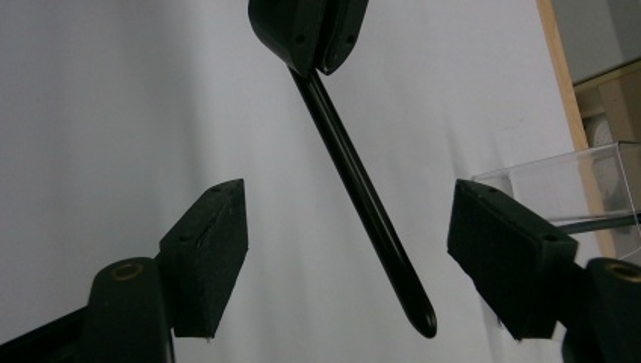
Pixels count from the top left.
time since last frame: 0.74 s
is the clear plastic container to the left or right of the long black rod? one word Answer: Right
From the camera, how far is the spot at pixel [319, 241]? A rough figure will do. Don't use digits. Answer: Twenty centimetres
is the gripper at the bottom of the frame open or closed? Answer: It's open, with a wide gap between the two jaws.
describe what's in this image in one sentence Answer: A wrist-camera view shows two black gripper jaws at the edges, a long thin black rod held at its top end by another black gripper-like part over a white surface, and a clear plastic container on the right.
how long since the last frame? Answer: 0.74 s
